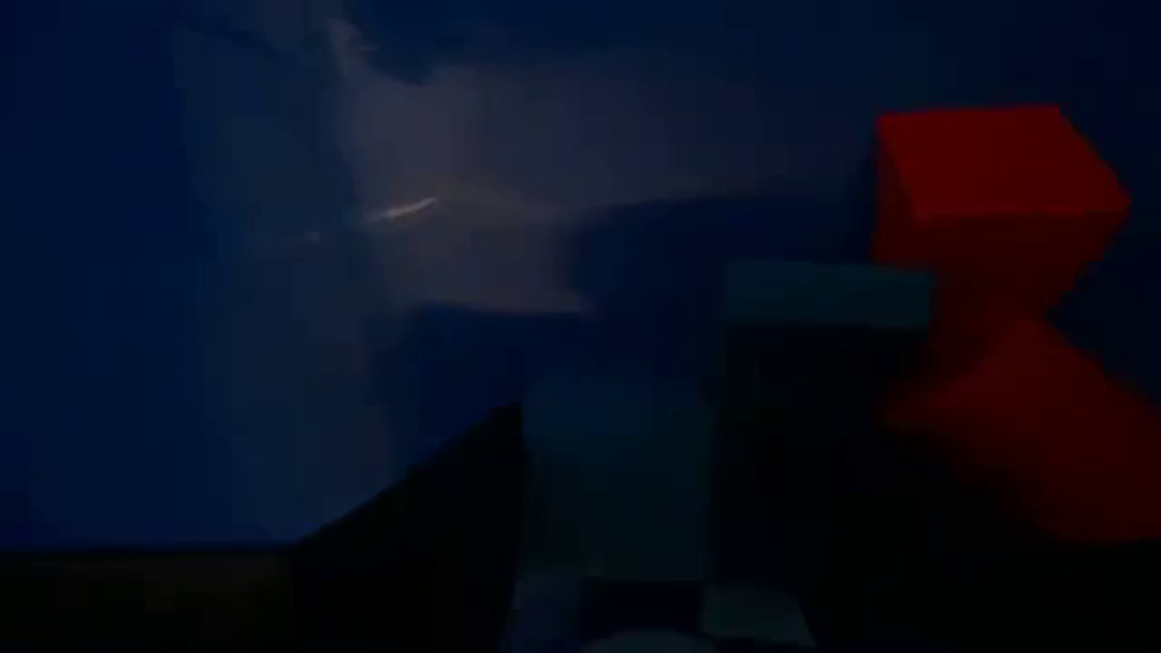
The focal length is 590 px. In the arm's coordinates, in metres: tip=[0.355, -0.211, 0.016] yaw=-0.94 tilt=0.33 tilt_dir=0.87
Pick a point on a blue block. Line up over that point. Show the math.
Blue block: at (615, 472)
Going straight down, the gripper lands at: (641, 430)
Error right in the image ≈ -0.004 m
Error up in the image ≈ -0.005 m
Image right, in the arm's axes = (cos(yaw), sin(yaw)) = (cos(-0.94), sin(-0.94)) = (0.590, -0.808)
Image up, in the arm's axes = (-sin(yaw), cos(yaw)) = (0.808, 0.590)
Move = error right × image right + error up × image up = -0.004 × (0.590, -0.808) + (-0.005) × (0.808, 0.590) = (-0.006, 0.000) m
New position = tip + move = (0.355, -0.211) + (-0.006, 0.000) = (0.349, -0.211) m
Distance to move = √((-0.006)² + 0.000²) = 0.006 m
Already lined up (within 0.02 m)? 0.006 < 0.02, so yes
